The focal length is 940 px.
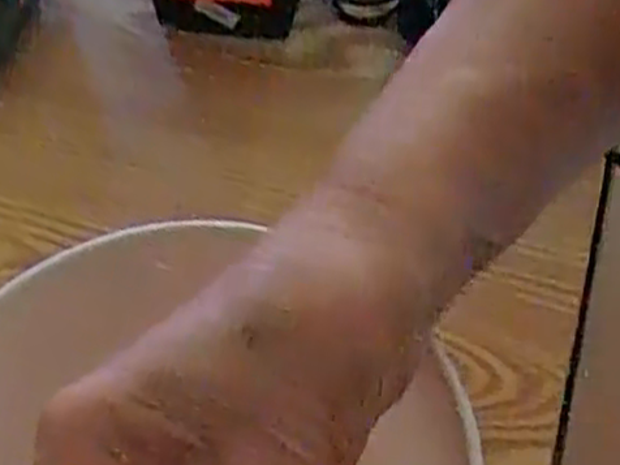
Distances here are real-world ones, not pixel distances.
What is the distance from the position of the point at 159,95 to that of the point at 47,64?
0.077 m

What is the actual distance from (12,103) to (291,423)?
0.376 m

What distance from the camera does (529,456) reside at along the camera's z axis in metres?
0.384

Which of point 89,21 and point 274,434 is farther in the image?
point 89,21

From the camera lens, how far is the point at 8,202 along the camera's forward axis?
0.480 meters

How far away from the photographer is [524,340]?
0.415 m

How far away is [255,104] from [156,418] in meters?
0.322

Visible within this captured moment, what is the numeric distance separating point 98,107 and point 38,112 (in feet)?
0.106

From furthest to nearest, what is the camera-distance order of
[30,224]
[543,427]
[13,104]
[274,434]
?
[13,104] → [30,224] → [543,427] → [274,434]

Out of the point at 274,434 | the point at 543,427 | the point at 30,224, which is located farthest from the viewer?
the point at 30,224

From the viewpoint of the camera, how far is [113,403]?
0.658 feet

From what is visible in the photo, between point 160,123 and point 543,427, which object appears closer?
point 543,427

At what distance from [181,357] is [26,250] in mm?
281

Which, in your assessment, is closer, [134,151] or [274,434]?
[274,434]

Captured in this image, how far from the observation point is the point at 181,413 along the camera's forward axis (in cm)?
19.9

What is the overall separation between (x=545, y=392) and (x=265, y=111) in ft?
0.686

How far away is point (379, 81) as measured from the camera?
49.4 cm

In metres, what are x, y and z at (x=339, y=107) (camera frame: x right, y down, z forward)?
(0.016, -0.066, 0.496)

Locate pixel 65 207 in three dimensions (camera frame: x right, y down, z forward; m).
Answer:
(-0.122, -0.012, 0.474)

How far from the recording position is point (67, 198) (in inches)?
18.78

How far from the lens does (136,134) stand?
500mm

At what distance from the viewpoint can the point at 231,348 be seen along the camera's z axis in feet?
0.670

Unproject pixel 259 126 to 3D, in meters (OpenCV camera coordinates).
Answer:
(-0.027, -0.056, 0.501)
